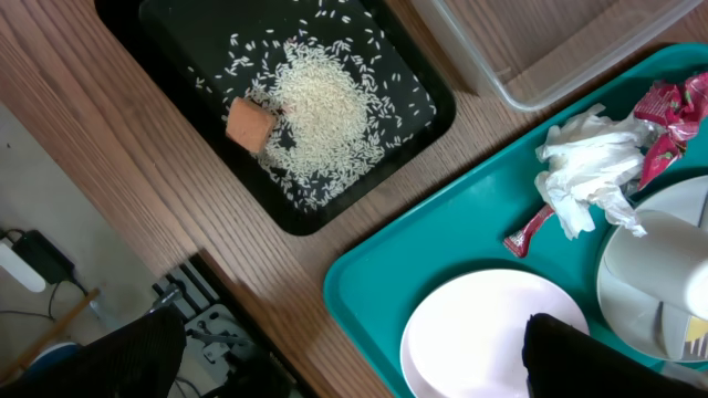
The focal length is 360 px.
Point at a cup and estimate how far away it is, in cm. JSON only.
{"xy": [657, 261], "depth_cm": 29.0}
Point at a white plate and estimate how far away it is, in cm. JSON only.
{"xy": [466, 327], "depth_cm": 37.2}
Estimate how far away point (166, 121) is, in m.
0.349
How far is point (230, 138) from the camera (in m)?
0.342
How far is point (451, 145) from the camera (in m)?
0.338
